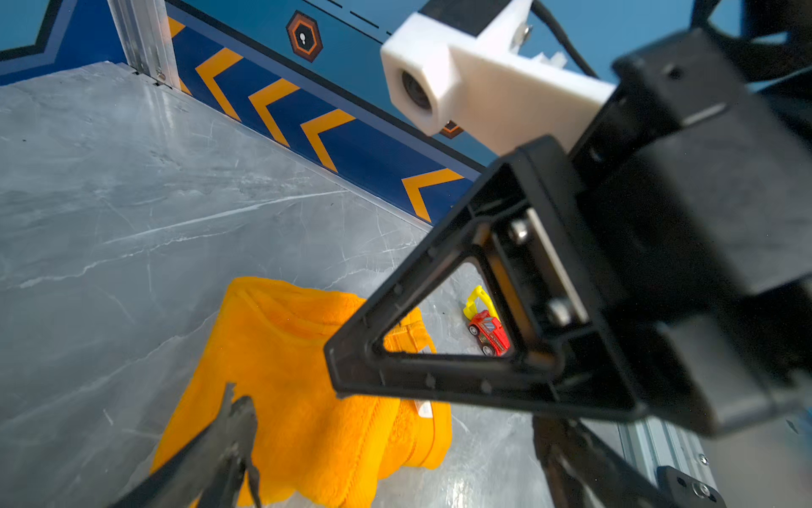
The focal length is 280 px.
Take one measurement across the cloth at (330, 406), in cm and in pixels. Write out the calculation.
True size ~ 17.0 cm
Opposite edges: (198, 366), (450, 443)
Size in the image = sqrt((450 - 198)**2 + (443 - 366)**2) = 264 px
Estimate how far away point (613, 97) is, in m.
0.07
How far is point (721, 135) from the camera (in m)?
0.05
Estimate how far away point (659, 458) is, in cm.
29.8
